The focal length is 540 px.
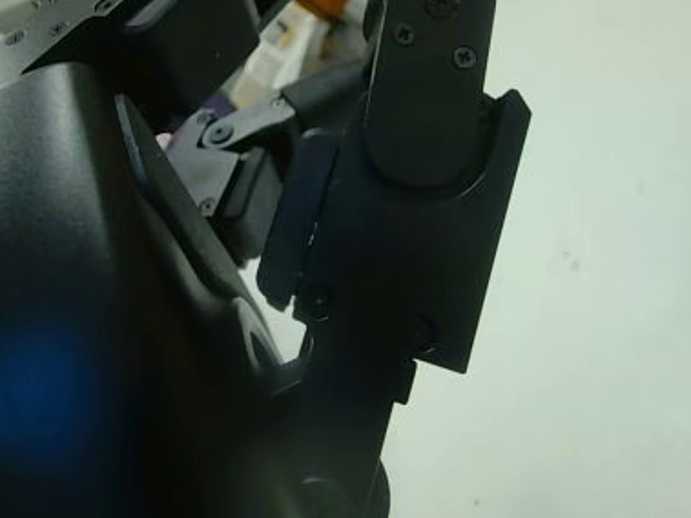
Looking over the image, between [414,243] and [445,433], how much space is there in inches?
8.33

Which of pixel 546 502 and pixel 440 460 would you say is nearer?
pixel 546 502

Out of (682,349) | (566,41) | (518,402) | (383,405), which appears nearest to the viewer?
(383,405)

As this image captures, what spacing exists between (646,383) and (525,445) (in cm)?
5.2

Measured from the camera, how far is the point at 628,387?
0.197 meters

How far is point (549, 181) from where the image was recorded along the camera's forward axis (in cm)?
28.6

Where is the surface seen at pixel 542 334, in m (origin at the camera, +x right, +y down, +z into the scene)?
(0.082, 0.031, 0.243)

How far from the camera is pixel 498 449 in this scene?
234 mm

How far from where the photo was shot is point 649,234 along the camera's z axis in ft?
0.712

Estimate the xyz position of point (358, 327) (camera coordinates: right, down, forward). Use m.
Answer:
(0.002, 0.009, 0.073)

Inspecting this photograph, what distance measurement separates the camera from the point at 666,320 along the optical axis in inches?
7.71

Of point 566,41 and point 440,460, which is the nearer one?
point 440,460

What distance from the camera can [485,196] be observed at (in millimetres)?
74

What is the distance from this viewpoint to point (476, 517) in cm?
22.8

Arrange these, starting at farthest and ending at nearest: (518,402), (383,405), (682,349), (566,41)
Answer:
(566,41) > (518,402) > (682,349) > (383,405)

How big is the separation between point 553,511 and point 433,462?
7.1 cm

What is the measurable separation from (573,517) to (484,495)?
0.042 meters

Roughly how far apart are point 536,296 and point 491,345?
3.2 centimetres

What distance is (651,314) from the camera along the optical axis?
202 millimetres

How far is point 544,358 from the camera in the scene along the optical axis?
235 millimetres

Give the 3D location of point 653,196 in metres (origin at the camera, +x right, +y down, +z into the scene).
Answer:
(0.119, -0.025, 0.224)

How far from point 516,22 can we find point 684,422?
325 millimetres
